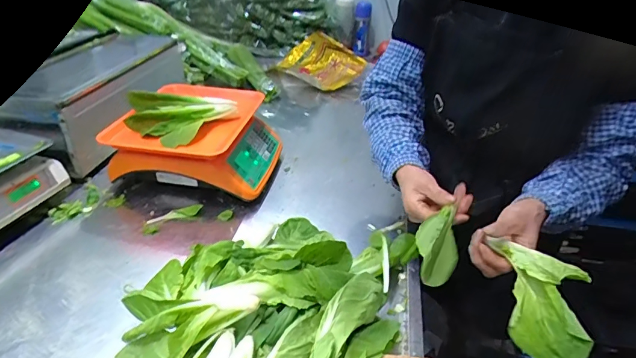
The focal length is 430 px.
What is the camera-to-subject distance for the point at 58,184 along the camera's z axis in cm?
73.1

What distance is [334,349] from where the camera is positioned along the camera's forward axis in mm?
479

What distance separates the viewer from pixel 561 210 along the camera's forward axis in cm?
58.7

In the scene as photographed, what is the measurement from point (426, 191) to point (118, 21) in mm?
998

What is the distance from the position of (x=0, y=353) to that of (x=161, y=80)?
735 mm

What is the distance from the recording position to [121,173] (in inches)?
31.01

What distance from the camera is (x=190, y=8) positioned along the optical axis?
1.420m

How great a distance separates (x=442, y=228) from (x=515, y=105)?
237mm

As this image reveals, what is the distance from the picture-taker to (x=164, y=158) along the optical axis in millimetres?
740

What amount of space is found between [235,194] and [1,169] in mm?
358

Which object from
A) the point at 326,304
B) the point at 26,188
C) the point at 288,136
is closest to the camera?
the point at 326,304

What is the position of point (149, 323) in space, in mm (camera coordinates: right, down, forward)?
(-200, 172, 511)

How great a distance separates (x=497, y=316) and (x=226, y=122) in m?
0.649

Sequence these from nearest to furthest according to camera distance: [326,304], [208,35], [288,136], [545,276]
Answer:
1. [545,276]
2. [326,304]
3. [208,35]
4. [288,136]

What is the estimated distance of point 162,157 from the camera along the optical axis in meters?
0.739

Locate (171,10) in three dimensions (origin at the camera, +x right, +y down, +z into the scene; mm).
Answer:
(-489, -561, 1438)

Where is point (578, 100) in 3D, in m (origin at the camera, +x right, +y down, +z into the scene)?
(0.407, -0.122, 0.673)

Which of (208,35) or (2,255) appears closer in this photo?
(2,255)

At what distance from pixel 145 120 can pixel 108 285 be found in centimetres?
29.4

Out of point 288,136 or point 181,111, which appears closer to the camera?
point 181,111

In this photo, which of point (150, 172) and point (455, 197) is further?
point (150, 172)

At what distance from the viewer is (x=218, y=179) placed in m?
0.745

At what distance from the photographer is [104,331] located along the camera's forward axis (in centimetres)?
55.0
